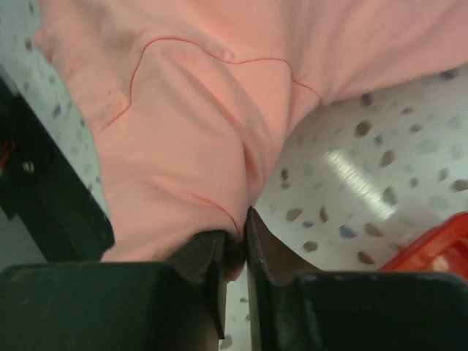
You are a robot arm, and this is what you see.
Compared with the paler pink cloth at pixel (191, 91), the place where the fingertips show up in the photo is lower.
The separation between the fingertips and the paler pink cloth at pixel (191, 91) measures 0.067 m.
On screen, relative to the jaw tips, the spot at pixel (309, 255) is lower.
